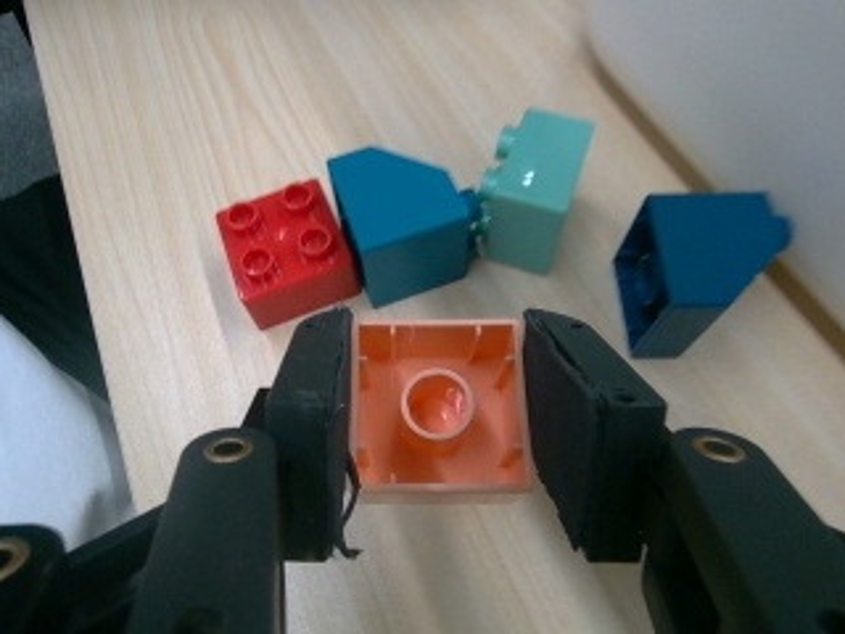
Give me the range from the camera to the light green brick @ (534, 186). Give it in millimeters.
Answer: 144
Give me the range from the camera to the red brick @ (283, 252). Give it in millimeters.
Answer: 156
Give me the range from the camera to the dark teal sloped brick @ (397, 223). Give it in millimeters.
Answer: 142
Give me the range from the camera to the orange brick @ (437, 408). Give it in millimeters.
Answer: 108
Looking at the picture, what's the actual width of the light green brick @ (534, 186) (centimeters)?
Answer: 2.2
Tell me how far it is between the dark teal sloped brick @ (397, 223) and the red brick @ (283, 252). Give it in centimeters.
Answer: 3.4
